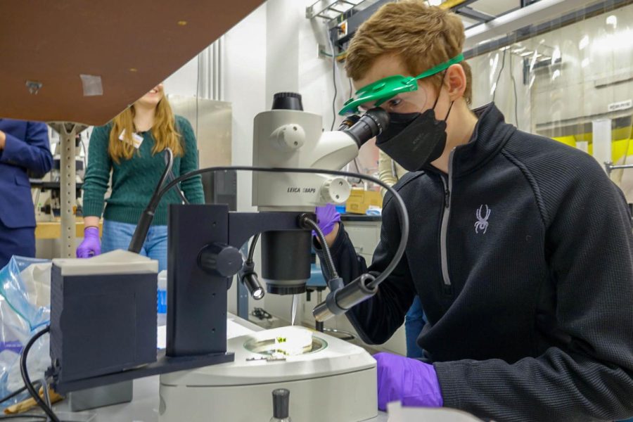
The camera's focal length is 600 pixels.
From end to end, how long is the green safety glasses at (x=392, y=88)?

about 0.188 m

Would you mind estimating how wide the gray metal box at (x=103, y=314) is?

about 0.127 m

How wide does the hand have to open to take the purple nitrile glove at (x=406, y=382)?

about 0.085 m

